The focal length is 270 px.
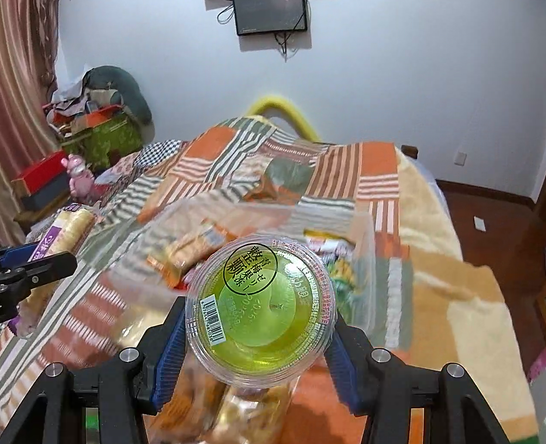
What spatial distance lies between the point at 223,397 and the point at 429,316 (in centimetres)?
22.4

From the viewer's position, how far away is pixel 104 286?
0.333m

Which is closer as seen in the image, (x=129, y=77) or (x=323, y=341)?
(x=323, y=341)

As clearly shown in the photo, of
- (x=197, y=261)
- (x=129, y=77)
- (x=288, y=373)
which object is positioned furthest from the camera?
(x=129, y=77)

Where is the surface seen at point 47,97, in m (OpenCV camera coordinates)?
(-1.736, -1.043, 1.356)

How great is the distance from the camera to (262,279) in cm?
9.9

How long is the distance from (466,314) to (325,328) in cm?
26.2

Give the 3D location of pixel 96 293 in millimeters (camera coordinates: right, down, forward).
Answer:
(-261, 103, 321)

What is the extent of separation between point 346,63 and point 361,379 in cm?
161.8

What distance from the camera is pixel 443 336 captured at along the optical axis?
22.0cm

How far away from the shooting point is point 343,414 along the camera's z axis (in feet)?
0.568

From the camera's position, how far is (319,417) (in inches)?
6.79

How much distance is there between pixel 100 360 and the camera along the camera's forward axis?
226 mm

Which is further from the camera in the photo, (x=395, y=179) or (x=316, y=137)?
(x=316, y=137)

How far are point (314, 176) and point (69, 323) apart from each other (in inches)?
23.92

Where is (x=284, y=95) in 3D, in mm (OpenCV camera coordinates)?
(81, -768, 1490)

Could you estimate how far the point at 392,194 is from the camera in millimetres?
568

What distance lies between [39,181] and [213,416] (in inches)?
47.97

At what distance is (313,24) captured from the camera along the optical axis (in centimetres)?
119.2

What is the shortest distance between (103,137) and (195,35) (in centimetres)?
86.5

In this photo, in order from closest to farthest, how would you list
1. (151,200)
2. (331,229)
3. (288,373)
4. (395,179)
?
(288,373) → (331,229) → (395,179) → (151,200)

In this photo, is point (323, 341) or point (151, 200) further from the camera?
point (151, 200)

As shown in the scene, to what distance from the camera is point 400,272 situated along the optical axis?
11.45 inches
